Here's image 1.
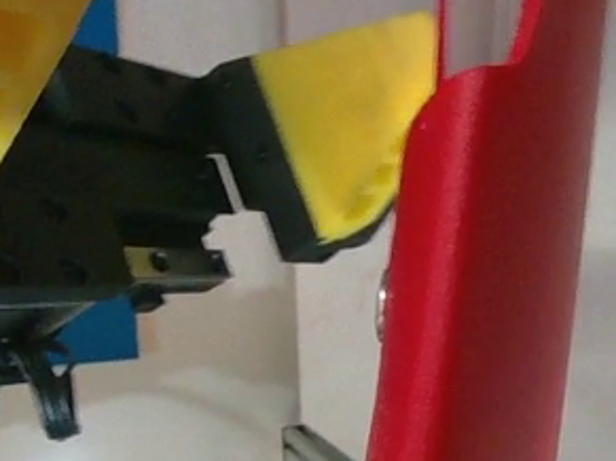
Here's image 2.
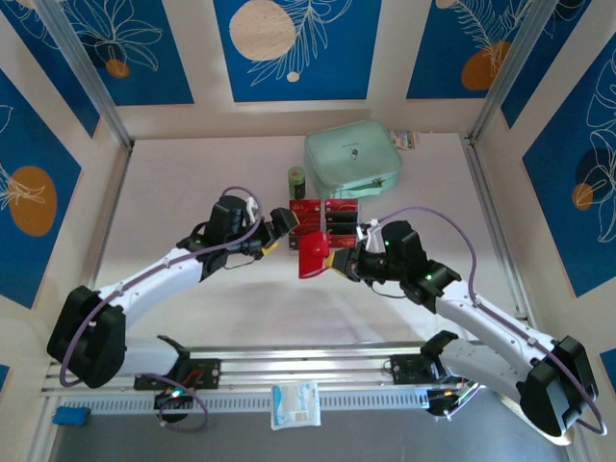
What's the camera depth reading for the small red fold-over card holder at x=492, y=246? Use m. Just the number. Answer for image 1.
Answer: 0.083
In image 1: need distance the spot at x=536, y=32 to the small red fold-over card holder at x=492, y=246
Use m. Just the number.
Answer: 0.024
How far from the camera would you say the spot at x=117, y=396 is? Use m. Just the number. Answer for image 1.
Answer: 0.729
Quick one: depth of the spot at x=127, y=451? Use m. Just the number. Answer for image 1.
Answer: 0.732
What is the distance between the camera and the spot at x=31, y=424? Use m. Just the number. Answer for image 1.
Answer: 0.708
